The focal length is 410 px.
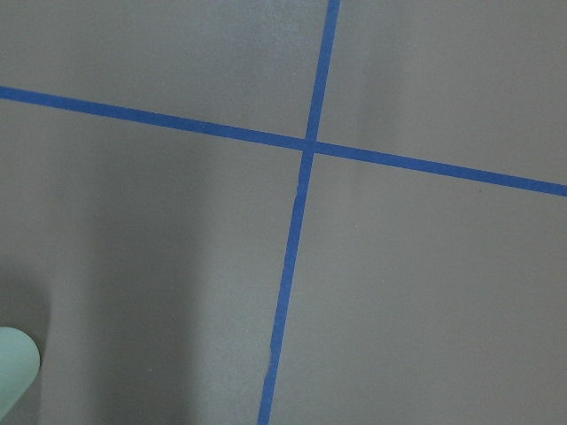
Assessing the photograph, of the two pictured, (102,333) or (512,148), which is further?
(512,148)

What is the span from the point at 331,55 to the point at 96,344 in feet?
1.053

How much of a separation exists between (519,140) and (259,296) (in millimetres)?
275

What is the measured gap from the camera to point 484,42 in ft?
1.198

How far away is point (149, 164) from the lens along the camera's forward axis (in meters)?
0.346

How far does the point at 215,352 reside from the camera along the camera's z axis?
14.07 inches

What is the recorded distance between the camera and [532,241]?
37.7 centimetres

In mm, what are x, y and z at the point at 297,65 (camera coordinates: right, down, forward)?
(12, -126, 352)

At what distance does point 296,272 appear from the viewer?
36.0 centimetres

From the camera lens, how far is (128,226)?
1.136ft

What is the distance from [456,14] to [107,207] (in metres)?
0.348

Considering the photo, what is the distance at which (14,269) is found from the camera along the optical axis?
0.340 m

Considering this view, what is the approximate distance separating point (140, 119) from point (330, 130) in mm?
162

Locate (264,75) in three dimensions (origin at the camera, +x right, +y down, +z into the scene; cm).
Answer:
(-1.6, -11.6, 35.1)

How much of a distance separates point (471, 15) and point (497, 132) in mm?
107

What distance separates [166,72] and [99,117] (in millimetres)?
67

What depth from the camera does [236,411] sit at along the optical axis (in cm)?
36.1

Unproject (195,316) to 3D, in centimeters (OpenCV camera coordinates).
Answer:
(-7.6, 9.2, 35.4)

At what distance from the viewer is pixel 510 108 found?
36.9 centimetres

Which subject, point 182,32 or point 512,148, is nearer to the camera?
point 182,32
